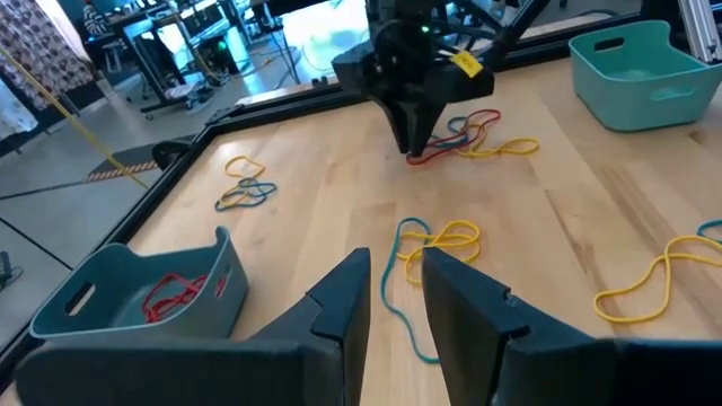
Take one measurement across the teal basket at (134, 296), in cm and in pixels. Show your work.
True span ≈ 16.1 cm
Opposite edges: (63, 285), (246, 282)
Apparent span = √((246 - 63)² + (285 - 282)²) = 183 px
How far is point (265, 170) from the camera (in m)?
0.518
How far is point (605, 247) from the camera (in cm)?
27.1
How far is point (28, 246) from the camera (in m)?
2.508
